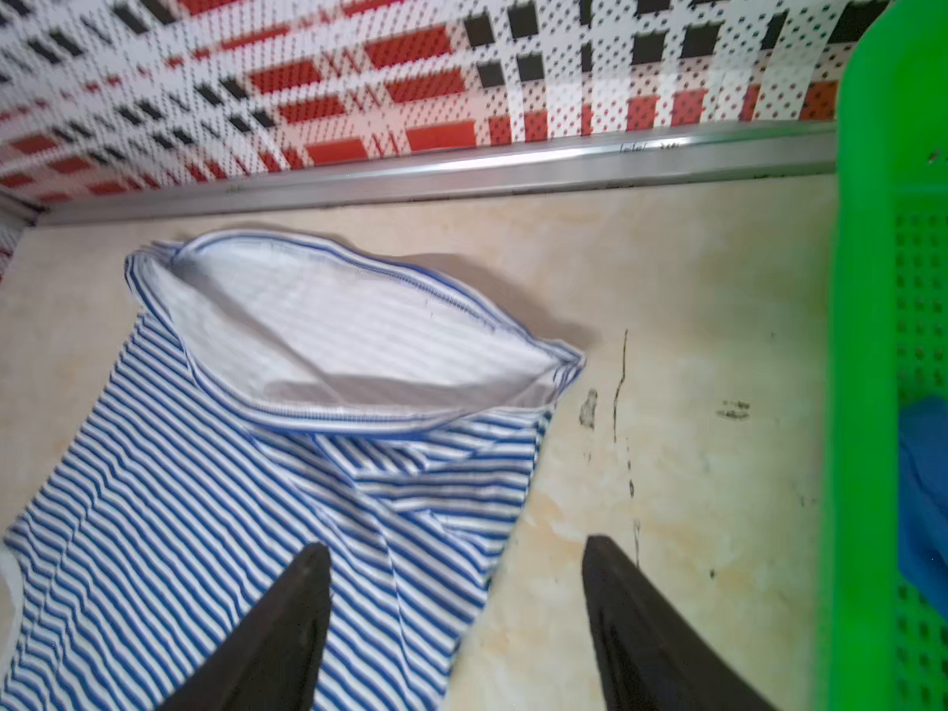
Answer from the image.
> If you guide a person facing the camera toward the striped cloth at column 328, row 398 by clock directions, with 12 straight ahead, is it closer to 9 o'clock or 3 o'clock?
3 o'clock.
> Is the strip of image to the left of the green basket at column 925, row 268 narrower than the strip to its right?
No.
